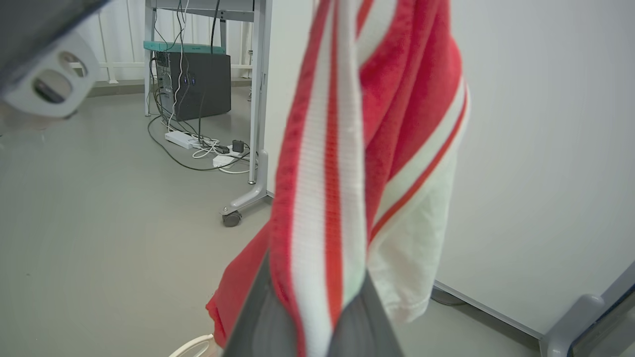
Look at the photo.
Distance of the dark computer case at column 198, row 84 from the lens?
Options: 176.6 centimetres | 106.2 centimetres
176.6 centimetres
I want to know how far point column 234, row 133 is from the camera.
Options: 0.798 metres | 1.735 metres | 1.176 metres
1.735 metres
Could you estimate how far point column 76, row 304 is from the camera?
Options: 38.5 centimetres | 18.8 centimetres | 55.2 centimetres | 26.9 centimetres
55.2 centimetres
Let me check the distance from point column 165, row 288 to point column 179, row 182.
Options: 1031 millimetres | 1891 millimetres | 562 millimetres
562 millimetres
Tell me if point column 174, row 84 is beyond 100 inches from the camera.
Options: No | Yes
No
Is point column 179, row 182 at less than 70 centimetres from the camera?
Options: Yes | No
No
